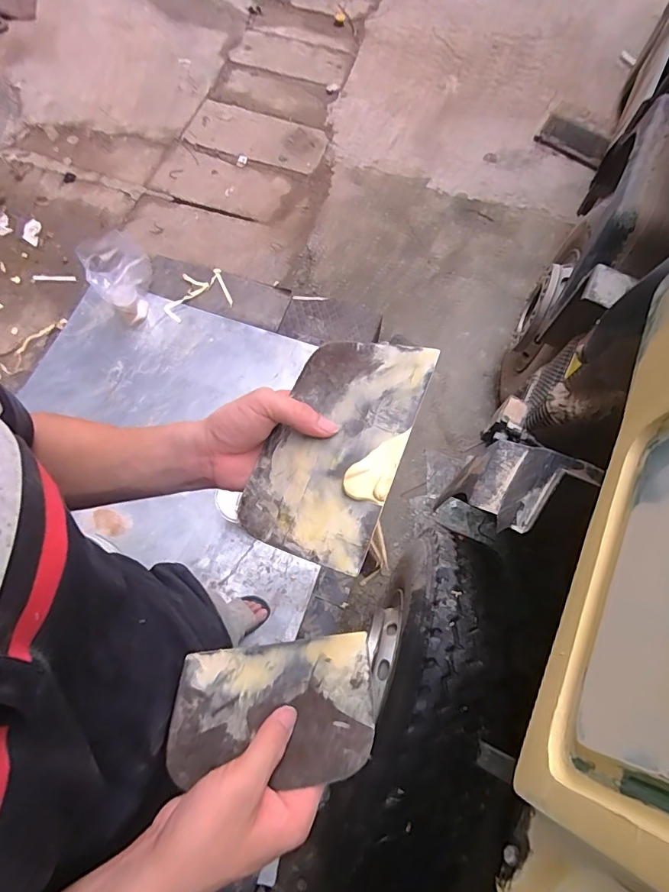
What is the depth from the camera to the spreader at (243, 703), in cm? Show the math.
Opposite edges: (170, 721), (375, 721)
Actual span across the line of sight ≈ 15.7 cm
Apparent span = 375 - 170 = 205 px
Focal length ≈ 450 px
Depth = focal length · actual span / apparent span = 450 · 15.7 / 205 = 34.5 cm
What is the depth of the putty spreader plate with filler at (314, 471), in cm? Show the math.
Opposite edges: (382, 343), (302, 559)
Actual span across the line of sight ≈ 18.1 cm
Apparent span = √((382 - 302)² + (559 - 343)²) = 230 px
Depth = focal length · actual span / apparent span = 450 · 18.1 / 230 = 35.4 cm
